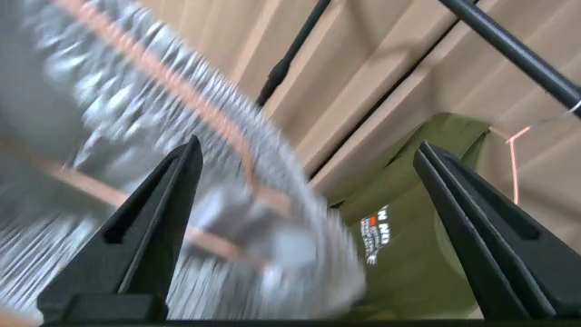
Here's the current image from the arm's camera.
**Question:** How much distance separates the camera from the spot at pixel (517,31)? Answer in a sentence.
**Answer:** I'd estimate 445 mm.

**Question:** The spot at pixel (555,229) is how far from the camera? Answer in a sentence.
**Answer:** It's about 553 mm away.

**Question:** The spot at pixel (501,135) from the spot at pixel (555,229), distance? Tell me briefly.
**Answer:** About 211 mm.

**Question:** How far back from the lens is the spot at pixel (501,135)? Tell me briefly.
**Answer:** Roughly 540 mm from the viewpoint.

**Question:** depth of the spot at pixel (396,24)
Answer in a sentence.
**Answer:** It's roughly 577 mm from the lens.

